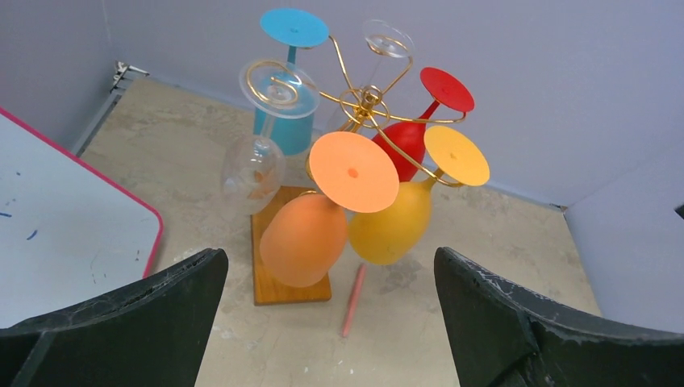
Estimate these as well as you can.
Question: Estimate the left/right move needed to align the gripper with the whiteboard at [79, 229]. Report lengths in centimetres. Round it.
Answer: Something like 30 centimetres left.

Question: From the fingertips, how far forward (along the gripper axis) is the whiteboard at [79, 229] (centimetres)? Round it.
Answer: 15 centimetres in the pointing direction.

